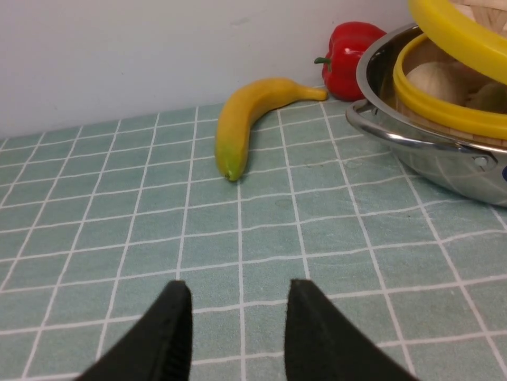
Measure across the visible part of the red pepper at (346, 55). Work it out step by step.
Physical span ≈ 7.7 cm
Edges: (333, 95), (358, 22)
Span in the image = √((358 − 333)² + (95 − 22)²) = 77 px
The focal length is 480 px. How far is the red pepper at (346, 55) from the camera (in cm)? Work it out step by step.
Distance from the camera = focal length × physical span / span in the image = 480 × 7.7 / 77 = 48.0 cm
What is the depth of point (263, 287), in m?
0.323
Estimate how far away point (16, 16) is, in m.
0.484
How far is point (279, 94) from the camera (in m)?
0.510
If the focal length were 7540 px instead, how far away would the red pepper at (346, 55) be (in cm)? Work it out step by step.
Distance from the camera = focal length × physical span / span in the image = 7540 × 7.7 / 77 = 754.0 cm
